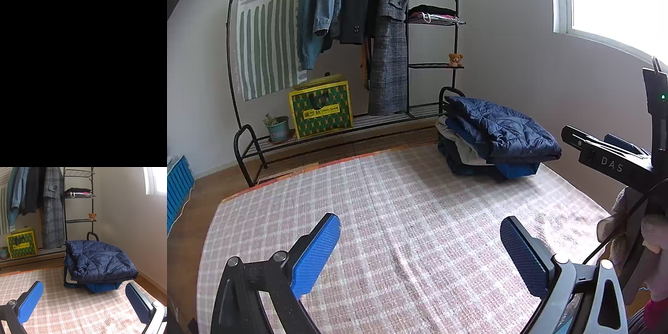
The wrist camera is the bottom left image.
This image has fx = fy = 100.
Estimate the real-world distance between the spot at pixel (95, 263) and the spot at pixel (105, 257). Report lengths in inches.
~2.8 in.
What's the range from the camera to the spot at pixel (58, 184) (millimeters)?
~728 mm.
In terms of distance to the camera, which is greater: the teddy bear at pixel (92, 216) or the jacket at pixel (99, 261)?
The teddy bear.
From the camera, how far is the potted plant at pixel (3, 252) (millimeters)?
~873 mm.
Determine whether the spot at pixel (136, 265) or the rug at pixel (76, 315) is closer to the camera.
The rug at pixel (76, 315).
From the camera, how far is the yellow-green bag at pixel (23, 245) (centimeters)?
~91.5 cm.
